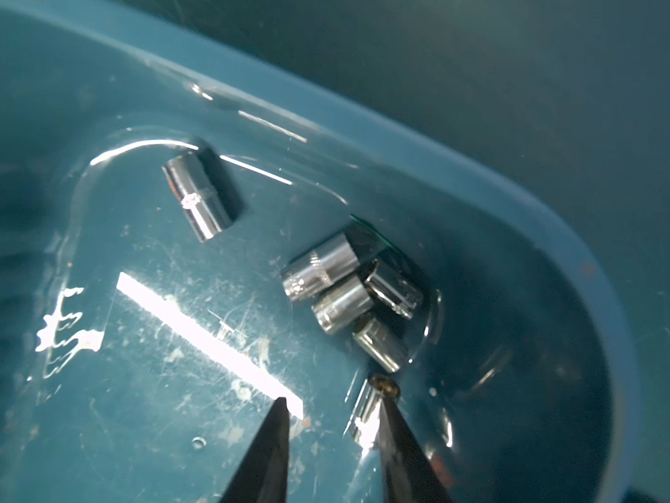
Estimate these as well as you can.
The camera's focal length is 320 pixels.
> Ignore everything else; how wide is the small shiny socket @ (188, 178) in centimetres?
roughly 1.1 cm
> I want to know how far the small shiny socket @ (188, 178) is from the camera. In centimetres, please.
roughly 10.1 cm
